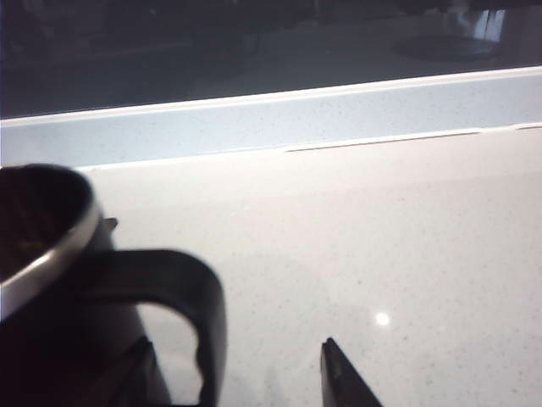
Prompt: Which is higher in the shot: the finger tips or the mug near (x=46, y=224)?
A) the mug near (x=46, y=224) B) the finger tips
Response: A)

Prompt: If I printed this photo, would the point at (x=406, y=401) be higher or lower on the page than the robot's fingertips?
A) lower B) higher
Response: A)

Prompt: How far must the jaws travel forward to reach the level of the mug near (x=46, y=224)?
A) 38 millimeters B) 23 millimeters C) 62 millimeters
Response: A)

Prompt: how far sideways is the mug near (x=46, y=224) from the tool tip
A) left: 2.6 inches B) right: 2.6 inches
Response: A)

